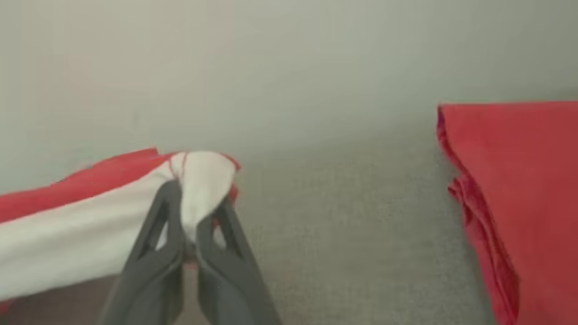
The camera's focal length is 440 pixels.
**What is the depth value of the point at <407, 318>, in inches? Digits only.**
8.9

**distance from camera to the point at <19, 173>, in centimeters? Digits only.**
49.2

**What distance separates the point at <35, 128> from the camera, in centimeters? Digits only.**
46.4

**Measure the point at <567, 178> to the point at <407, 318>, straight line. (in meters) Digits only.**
0.108

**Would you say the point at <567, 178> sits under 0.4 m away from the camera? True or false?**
True

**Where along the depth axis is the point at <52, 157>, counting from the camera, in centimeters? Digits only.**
48.4

